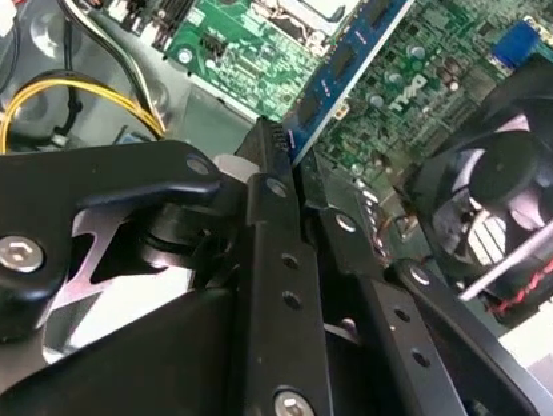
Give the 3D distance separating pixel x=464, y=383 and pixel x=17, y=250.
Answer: About 8.6 centimetres.
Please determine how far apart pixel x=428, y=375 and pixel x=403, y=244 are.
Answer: About 23.5 centimetres.
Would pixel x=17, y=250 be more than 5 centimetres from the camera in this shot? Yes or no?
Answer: Yes.
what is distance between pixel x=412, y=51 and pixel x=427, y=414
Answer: About 26.0 centimetres.
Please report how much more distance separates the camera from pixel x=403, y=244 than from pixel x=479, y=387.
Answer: About 21.0 centimetres.
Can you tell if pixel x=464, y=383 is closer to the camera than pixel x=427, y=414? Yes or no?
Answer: No.
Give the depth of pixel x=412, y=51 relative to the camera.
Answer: About 30.2 centimetres.
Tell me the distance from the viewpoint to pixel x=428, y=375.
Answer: About 8.5 centimetres.
